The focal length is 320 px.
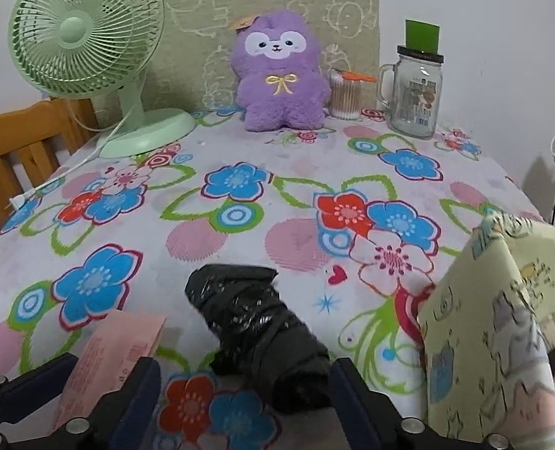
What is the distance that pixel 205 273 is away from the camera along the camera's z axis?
18.2 cm

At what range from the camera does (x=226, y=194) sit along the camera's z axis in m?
0.315

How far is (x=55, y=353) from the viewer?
0.169 m

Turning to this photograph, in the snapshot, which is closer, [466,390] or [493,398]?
[493,398]

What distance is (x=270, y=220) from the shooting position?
27.8 centimetres

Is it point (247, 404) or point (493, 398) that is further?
point (247, 404)

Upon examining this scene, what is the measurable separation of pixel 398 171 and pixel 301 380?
0.295 metres

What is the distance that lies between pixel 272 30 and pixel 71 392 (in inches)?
20.16

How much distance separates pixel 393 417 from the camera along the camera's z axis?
0.244 ft

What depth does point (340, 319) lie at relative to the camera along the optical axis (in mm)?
194

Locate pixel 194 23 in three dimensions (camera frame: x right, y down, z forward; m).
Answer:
(-0.131, -0.369, 0.467)

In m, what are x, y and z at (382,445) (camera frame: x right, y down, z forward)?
(0.029, 0.055, 0.063)

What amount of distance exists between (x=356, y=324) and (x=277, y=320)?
60 millimetres

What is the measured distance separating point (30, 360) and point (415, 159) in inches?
18.17

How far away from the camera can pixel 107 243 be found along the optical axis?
26.4cm

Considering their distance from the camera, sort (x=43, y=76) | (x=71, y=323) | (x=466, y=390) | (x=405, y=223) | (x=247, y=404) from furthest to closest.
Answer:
(x=43, y=76) > (x=405, y=223) > (x=71, y=323) > (x=247, y=404) > (x=466, y=390)

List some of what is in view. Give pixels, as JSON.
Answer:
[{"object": "yellow patterned fabric box", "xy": [538, 344]}]

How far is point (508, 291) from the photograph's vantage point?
89mm
